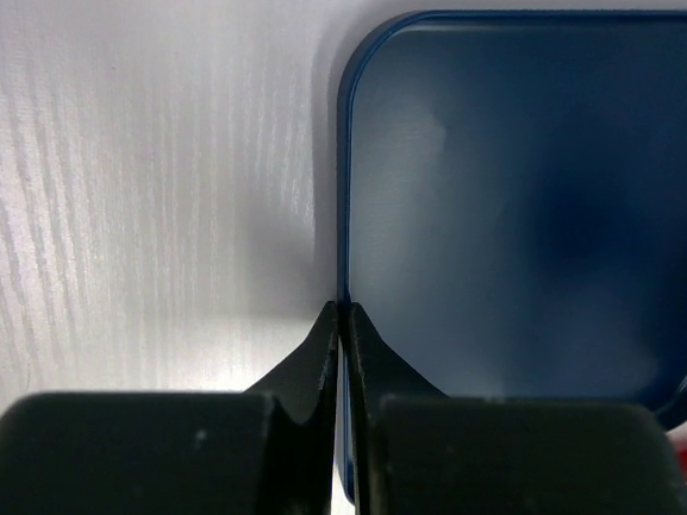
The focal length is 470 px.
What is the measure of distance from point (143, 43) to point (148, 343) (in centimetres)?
8.3

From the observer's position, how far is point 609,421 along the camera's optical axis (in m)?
0.033

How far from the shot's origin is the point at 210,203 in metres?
0.127

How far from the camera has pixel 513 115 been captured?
138mm

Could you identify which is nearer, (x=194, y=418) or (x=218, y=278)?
(x=194, y=418)

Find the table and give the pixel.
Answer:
[150,149]

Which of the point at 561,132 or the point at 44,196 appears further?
the point at 561,132

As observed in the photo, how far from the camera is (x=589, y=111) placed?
0.144 m

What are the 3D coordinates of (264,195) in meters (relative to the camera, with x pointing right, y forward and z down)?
(-0.022, 0.130, -0.017)

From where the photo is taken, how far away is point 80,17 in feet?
0.328

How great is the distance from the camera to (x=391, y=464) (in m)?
0.033

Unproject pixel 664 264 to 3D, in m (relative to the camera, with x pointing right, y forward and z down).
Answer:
(0.131, 0.186, 0.003)

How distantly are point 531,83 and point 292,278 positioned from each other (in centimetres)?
9.1

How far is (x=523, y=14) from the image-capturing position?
0.125 meters

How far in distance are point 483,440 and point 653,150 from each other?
16.6 cm

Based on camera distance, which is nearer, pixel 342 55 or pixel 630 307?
pixel 342 55

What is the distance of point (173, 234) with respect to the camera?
0.128 metres

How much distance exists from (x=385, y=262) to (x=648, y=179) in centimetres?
10.0
